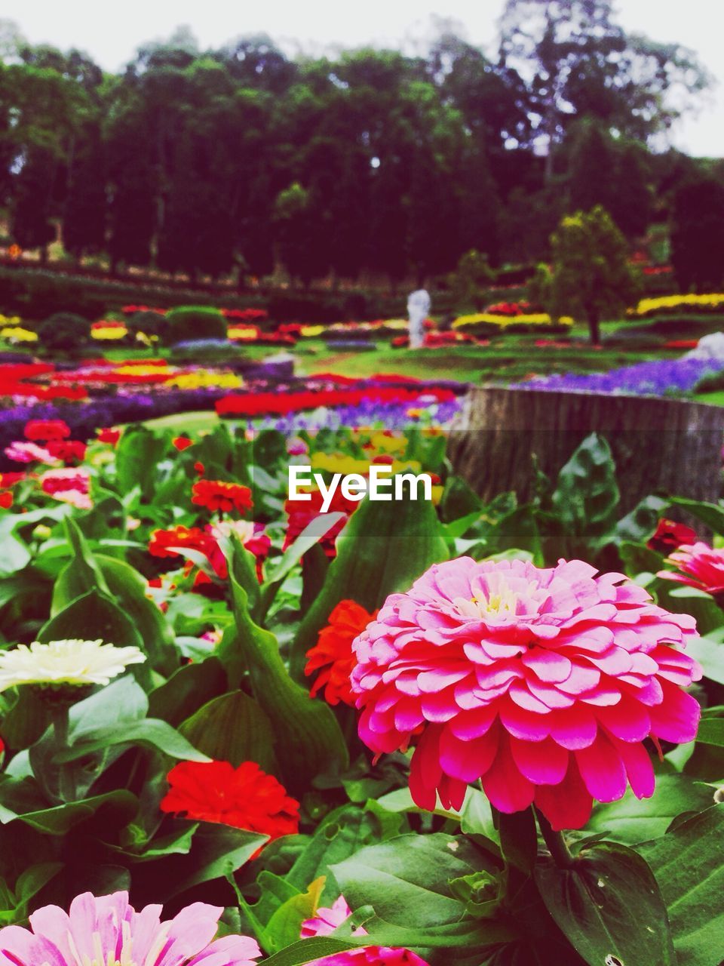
[request] How far back from the lens is the pink flower in foreground @ x=526, y=685? Reply in plain English.
[reply] 0.364 meters from the camera.
[request] In the real world, how long is the pink flower in foreground @ x=526, y=685? Reply in plain English.
[reply] 0.102 meters end to end.
[request] How far off is the green leaf @ x=286, y=702 from whoever took this picture? Reply in plain English.
[reply] Its depth is about 0.549 meters.
[request] The length of the red flower @ x=231, y=797 is what? Reply in plain English.
[reply] That's around 0.055 meters.
